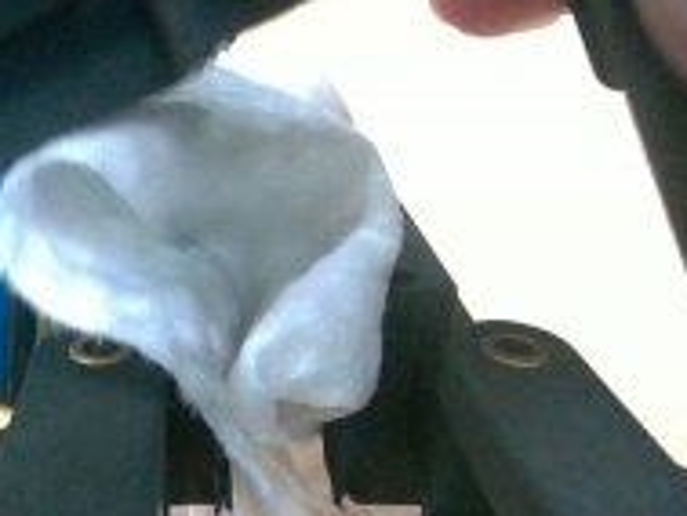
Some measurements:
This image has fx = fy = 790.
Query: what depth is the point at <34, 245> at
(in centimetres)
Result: 8.4 cm
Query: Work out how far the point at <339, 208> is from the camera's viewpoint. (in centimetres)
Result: 9.6 cm
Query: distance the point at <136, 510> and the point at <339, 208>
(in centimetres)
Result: 4.4 cm
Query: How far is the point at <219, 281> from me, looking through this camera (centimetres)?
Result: 9.1 cm
